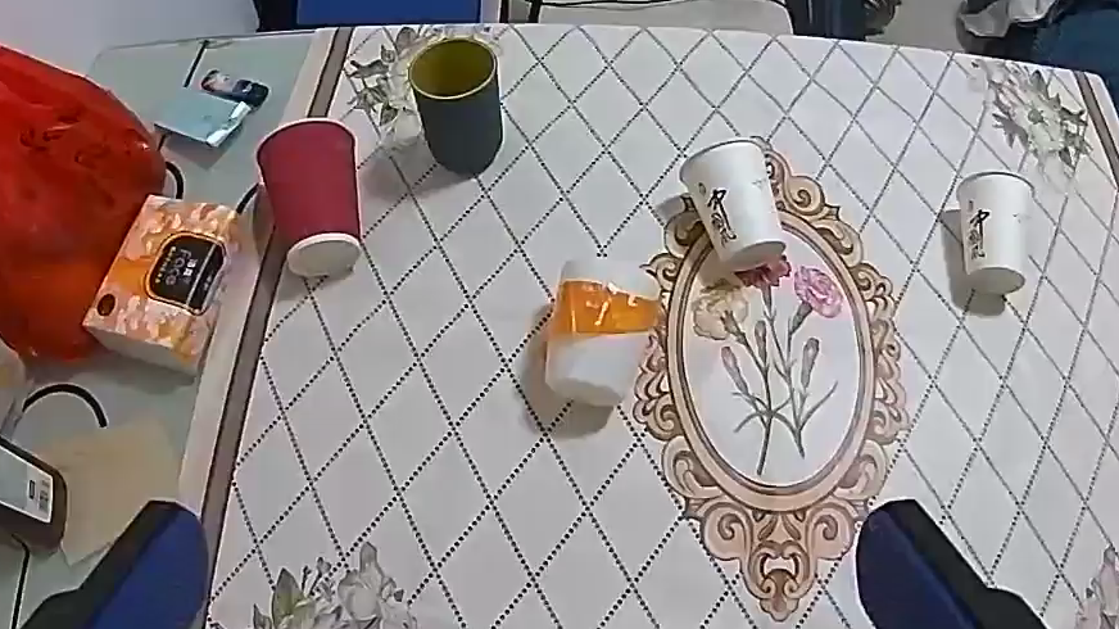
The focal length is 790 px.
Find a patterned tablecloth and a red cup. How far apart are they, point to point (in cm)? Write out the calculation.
Patterned tablecloth: at (475, 559), depth ≈ 53.0 cm
Red cup: at (311, 199), depth ≈ 62.1 cm
Difference across the image ≈ 29.8 cm
Depth difference = 62.1 - 53.0 = 9.1 cm
Straight-line distance = √(difference across the image² + depth difference²) = √(29.8² + 9.1²) = 31.2 cm
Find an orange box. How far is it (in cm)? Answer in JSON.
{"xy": [173, 279], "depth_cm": 60.1}
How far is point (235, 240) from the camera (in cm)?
65.0
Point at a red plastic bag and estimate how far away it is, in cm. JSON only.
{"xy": [7, 161], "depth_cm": 54.0}
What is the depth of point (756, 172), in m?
0.617
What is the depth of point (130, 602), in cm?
8.9
